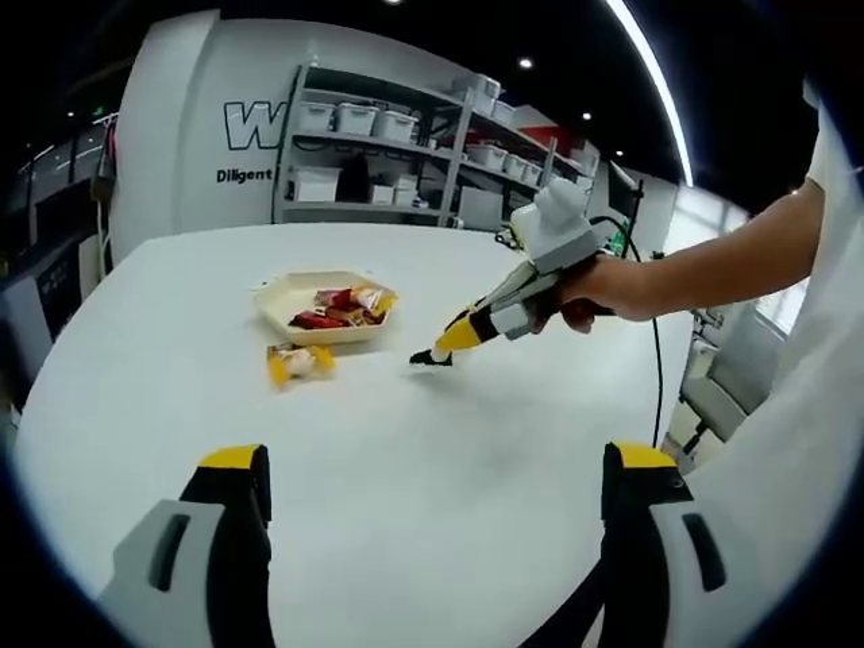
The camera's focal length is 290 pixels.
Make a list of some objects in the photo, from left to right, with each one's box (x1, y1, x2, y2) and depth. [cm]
beige tray: [254, 271, 390, 346]; 40.7 cm
metal shelf: [284, 201, 452, 225]; 283.6 cm
red snack packet: [289, 310, 350, 329]; 35.6 cm
white storage bin: [294, 166, 342, 202]; 187.5 cm
metal shelf: [294, 131, 452, 161]; 189.9 cm
white storage bin: [298, 101, 335, 132]; 158.8 cm
red snack packet: [315, 289, 354, 310]; 38.4 cm
white storage bin: [336, 103, 379, 136]; 170.0 cm
white storage bin: [370, 185, 394, 205]; 242.0 cm
white storage bin: [373, 111, 418, 143]; 188.8 cm
white storage bin: [393, 188, 417, 207]; 254.2 cm
white storage bin: [451, 74, 501, 116]; 212.9 cm
white storage bin: [467, 144, 508, 171]; 268.6 cm
white storage bin: [493, 100, 516, 126]; 243.8 cm
white storage bin: [504, 154, 526, 180]; 289.6 cm
white storage bin: [522, 162, 543, 185]; 316.3 cm

